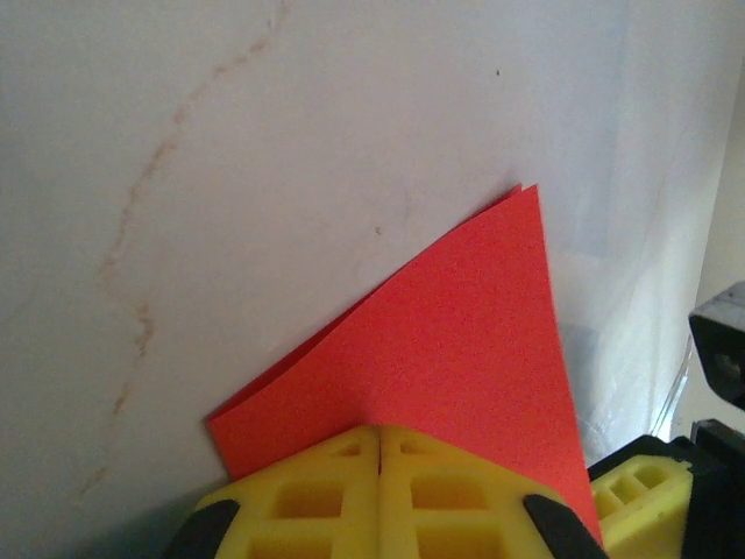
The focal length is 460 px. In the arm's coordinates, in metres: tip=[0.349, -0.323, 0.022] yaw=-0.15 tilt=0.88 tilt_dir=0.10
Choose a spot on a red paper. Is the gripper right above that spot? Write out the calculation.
Red paper: pixel (448, 352)
Where the gripper would land: (368, 442)
Offset right in the image ≈ 0.024 m
Offset up in the image ≈ 0.014 m
Image right, in the arm's axes = (cos(yaw), sin(yaw)) = (cos(-0.15), sin(-0.15)) = (0.989, -0.149)
Image up, in the arm's axes = (-sin(yaw), cos(yaw)) = (0.149, 0.989)
Move = offset right × image right + offset up × image up = 0.024 × (0.989, -0.149) + 0.014 × (0.149, 0.989) = (0.026, 0.010) m
Target = tip + move = (0.349, -0.323) + (0.026, 0.010) = (0.375, -0.313) m
Length of the move = √(0.026² + 0.010²) = 0.028 m
Lined up (within 0.02 m)? 0.028 ≥ 0.02, so no
